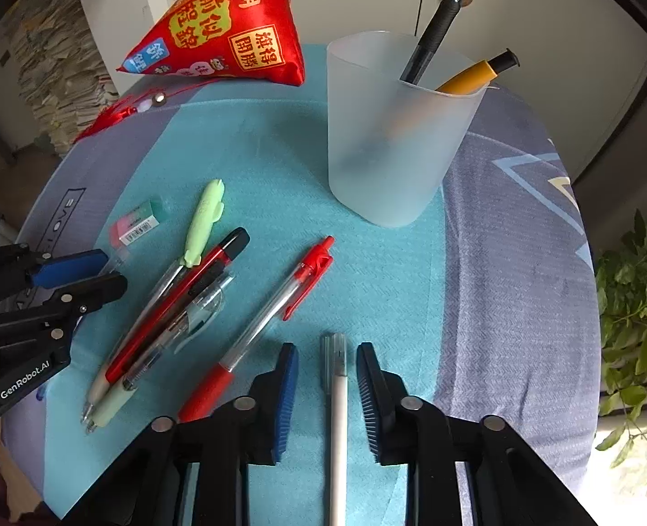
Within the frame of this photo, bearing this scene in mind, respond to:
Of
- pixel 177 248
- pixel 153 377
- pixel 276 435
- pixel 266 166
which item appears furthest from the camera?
pixel 266 166

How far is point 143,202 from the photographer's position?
0.588 feet

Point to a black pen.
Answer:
[433,33]

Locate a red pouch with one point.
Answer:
(225, 29)

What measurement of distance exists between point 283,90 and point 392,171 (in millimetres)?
182

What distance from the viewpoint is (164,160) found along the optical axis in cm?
19.8

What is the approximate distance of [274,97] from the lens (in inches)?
9.02

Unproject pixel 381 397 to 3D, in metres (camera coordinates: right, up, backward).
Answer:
(0.018, -0.042, -0.079)

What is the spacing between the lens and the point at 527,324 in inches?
5.33

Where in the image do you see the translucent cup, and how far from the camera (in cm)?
(392,151), 11.3 cm

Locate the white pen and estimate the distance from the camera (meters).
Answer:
[338,425], 0.112 meters

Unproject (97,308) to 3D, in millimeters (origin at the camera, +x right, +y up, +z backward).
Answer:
(-130, -24, -119)

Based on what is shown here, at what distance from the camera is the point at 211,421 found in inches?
2.52

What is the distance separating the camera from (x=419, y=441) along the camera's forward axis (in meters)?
0.059

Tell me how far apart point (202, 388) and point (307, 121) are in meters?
0.206

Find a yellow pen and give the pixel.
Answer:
(478,72)

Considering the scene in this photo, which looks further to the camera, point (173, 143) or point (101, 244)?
point (173, 143)

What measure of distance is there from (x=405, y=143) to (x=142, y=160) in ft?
0.733

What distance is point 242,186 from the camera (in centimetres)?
18.1

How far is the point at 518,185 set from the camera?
0.184 metres

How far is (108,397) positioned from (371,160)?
19.1cm

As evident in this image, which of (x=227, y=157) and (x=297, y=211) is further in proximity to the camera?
(x=227, y=157)
